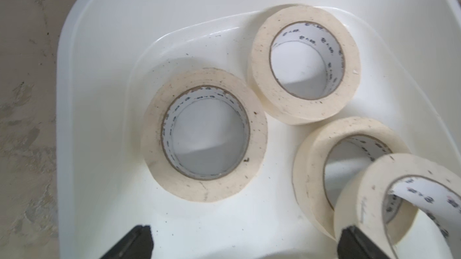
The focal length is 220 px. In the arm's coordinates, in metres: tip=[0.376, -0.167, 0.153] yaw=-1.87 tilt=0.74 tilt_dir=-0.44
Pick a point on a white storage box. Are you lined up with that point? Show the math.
White storage box: pixel (173, 14)
Going straight down, the gripper lands at: (233, 202)
Error right in the image ≈ -0.065 m
Error up in the image ≈ 0.173 m
Image right, in the arm's axes = (cos(yaw), sin(yaw)) = (cos(-1.87), sin(-1.87)) = (-0.295, -0.956)
Image up, in the arm's axes = (-sin(yaw), cos(yaw)) = (0.956, -0.295)
Move = error right × image right + error up × image up = -0.065 × (-0.295, -0.956) + 0.173 × (0.956, -0.295) = (0.185, 0.011) m
Target = tip + move = (0.376, -0.167) + (0.185, 0.011) = (0.561, -0.156) m
Distance to move = √(0.185² + 0.011²) = 0.185 m
Lined up (within 0.02 m)? 0.185 ≥ 0.02, so no
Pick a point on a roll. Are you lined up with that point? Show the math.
Roll: pixel (307, 25)
Going straight down, the gripper lands at: (233, 202)
Error right in the image ≈ 0.073 m
Error up in the image ≈ 0.167 m
Image right, in the arm's axes = (cos(yaw), sin(yaw)) = (cos(-1.87), sin(-1.87)) = (-0.295, -0.956)
Image up, in the arm's axes = (-sin(yaw), cos(yaw)) = (0.956, -0.295)
Move = error right × image right + error up × image up = 0.073 × (-0.295, -0.956) + 0.167 × (0.956, -0.295) = (0.138, -0.119) m
Target = tip + move = (0.376, -0.167) + (0.138, -0.119) = (0.514, -0.286) m
Distance to move = √(0.138² + (-0.119)²) = 0.182 m
Lined up (within 0.02 m)? 0.182 ≥ 0.02, so no
